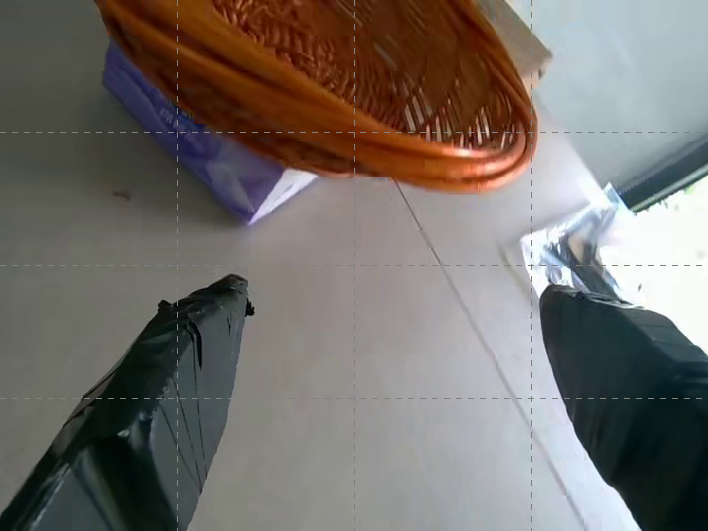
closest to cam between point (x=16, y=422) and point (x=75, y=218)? Point (x=16, y=422)
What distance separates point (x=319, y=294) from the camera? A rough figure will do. 26 cm
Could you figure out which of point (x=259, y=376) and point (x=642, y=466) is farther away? Point (x=259, y=376)
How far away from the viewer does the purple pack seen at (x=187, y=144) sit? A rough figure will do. 23 cm
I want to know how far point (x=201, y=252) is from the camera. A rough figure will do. 23 cm
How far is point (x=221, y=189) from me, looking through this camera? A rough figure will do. 24 cm
